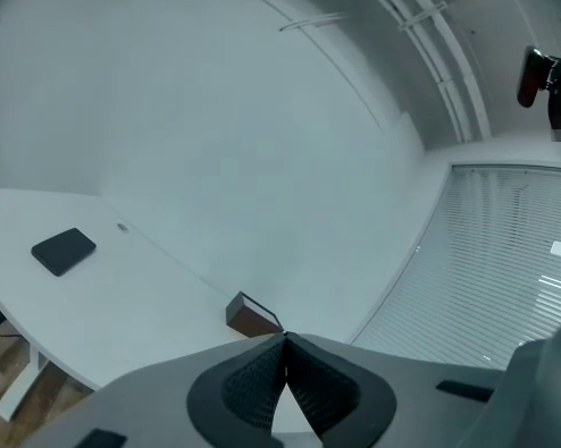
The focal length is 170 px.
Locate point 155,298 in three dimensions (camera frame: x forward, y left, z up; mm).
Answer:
(369, 337, -191)

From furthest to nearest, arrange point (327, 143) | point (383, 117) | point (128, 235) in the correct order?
point (383, 117) > point (327, 143) > point (128, 235)

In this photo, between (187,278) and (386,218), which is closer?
(187,278)

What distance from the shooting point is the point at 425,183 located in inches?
42.53

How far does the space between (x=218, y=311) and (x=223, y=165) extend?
615 millimetres

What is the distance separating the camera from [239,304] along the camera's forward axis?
0.584 meters

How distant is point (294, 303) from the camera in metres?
0.904

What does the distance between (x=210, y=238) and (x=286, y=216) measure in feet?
1.243

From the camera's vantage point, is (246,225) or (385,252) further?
(385,252)

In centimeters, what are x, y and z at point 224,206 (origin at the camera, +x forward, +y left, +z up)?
(74.9, 24.9, 7.9)

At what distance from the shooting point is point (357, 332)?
72.9 cm

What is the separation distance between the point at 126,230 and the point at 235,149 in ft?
1.864

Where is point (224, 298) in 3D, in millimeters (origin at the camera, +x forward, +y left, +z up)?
(731, 265, -347)

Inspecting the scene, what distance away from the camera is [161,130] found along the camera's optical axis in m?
0.608

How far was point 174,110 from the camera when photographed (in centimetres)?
61.5

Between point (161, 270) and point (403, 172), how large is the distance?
1.613 meters

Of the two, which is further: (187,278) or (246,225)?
(246,225)

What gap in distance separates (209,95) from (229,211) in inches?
21.27

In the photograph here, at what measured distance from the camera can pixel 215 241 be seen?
0.745m

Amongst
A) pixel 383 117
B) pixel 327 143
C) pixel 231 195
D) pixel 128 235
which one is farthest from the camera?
pixel 383 117

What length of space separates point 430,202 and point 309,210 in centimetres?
85.2

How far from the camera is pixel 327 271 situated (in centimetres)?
95.8

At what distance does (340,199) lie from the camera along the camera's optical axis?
96.1cm
